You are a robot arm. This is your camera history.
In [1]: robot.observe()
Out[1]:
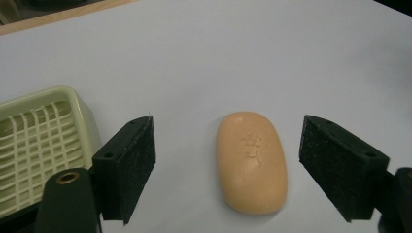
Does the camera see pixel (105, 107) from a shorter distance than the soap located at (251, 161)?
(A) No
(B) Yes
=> (A)
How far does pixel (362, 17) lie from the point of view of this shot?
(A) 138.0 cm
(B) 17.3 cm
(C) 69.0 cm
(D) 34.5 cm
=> (D)
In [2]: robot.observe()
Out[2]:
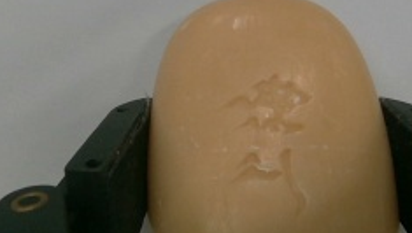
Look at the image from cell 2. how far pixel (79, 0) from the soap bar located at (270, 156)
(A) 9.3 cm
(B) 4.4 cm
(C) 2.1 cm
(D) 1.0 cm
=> (A)
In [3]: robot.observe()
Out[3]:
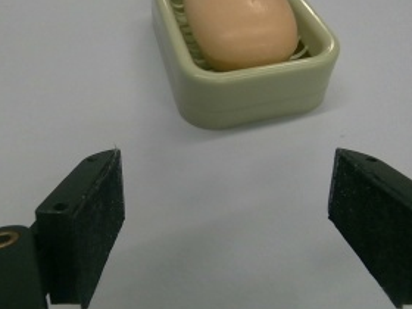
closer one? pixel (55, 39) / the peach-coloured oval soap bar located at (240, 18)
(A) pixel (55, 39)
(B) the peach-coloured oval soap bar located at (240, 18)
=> (B)
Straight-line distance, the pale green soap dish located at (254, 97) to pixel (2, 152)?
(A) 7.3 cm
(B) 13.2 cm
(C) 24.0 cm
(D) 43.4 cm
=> (B)
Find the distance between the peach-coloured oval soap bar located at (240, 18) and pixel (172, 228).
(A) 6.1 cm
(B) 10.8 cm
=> (B)
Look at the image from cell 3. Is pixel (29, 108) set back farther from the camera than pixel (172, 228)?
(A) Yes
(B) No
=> (A)
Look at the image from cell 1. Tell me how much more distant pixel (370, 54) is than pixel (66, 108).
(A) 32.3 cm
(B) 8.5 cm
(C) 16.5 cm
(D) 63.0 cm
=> (B)
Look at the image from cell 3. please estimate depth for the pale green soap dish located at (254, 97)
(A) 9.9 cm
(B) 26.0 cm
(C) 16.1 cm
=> (C)
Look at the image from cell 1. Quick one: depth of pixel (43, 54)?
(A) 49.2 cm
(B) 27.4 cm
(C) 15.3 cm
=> (B)
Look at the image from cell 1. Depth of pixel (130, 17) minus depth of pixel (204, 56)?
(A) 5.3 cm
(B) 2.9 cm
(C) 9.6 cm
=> (A)
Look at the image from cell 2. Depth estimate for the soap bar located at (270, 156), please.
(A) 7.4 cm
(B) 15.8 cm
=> (A)
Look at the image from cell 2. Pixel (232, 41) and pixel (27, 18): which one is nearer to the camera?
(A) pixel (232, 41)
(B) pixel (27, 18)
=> (A)
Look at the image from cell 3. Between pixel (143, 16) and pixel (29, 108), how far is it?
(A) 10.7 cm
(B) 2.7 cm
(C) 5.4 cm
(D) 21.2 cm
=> (A)
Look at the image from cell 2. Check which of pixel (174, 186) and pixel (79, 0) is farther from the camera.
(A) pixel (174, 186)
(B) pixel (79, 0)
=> (B)
